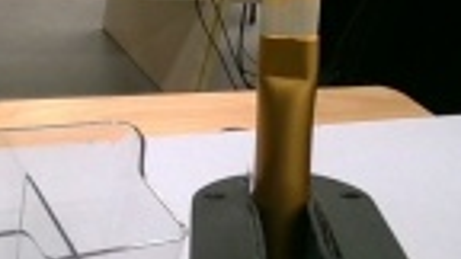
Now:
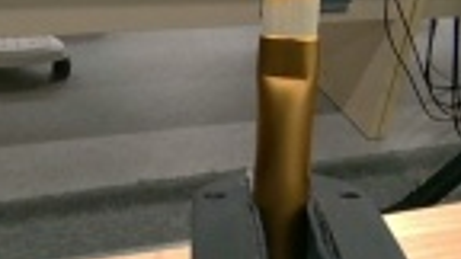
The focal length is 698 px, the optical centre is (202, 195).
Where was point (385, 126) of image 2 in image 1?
hidden
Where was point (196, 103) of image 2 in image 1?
[16, 75]
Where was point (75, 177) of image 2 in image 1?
out of view
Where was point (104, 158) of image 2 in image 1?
out of view
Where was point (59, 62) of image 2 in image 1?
out of view
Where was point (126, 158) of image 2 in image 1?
out of view
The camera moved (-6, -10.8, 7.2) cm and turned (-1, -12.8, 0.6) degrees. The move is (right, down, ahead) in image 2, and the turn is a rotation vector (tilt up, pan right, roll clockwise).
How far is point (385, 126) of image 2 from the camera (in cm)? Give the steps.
Match in image 1: hidden, so can't triangulate
Depth by eye ≈ 176.4 cm
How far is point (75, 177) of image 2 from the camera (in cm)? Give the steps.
Match in image 1: out of view, so can't triangulate
Depth by eye ≈ 148.8 cm
